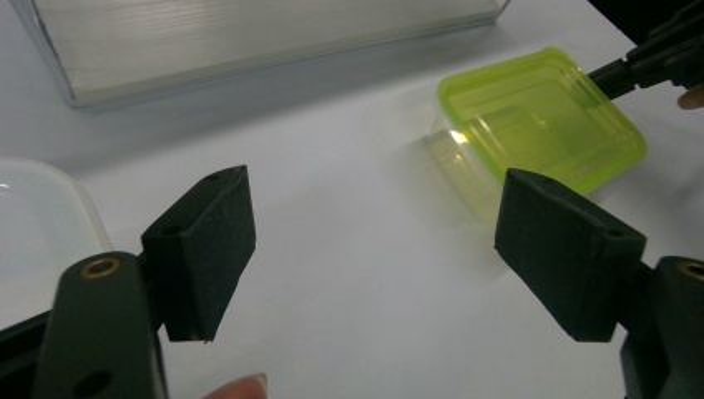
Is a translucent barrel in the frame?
nope
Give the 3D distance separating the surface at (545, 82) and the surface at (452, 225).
0.143m
